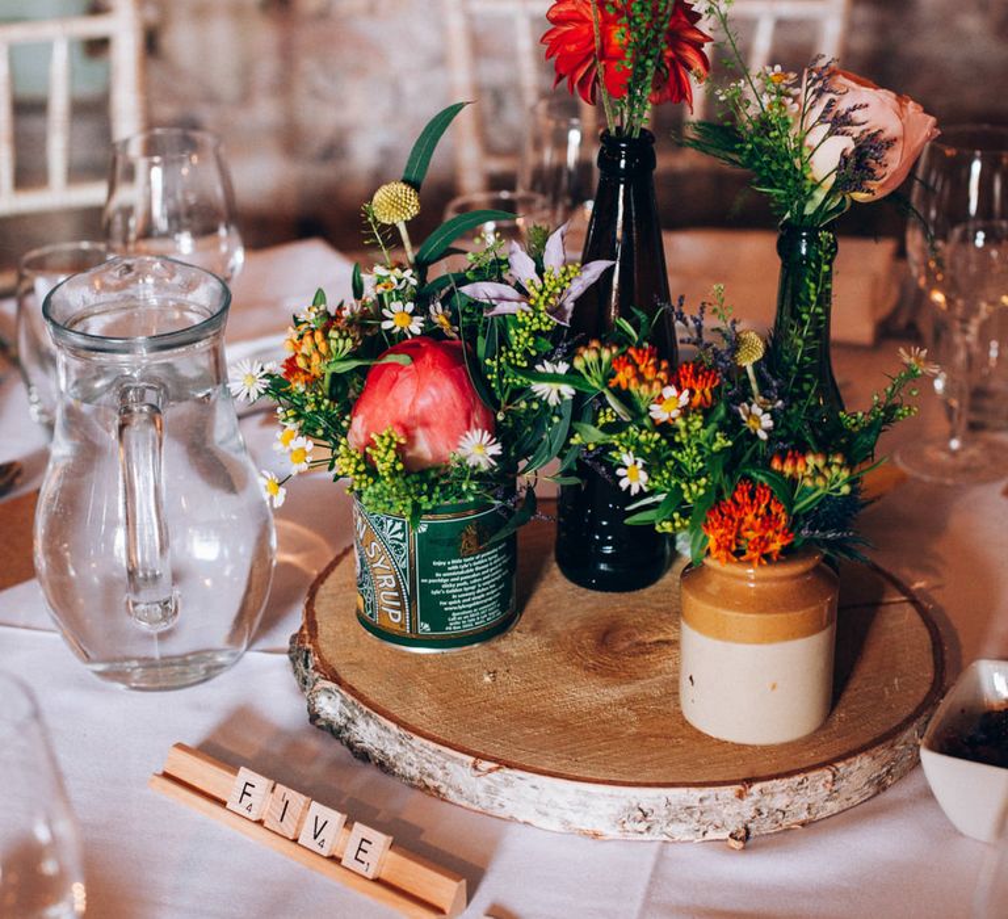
Camera distance of the wooden tree slice located at column 616, row 712?
37.3 inches.
Camera distance of the wooden tile holder located at column 391, row 880?
34.9 inches.
Camera distance of the tall black bottle located at column 596, row 317?
39.9 inches.
Camera distance of the stoneware jar located at column 757, row 647?
35.4 inches.
Camera distance of the point at column 727, row 486?
34.7 inches.
Camera distance of the point at column 642, row 152?
37.6 inches.
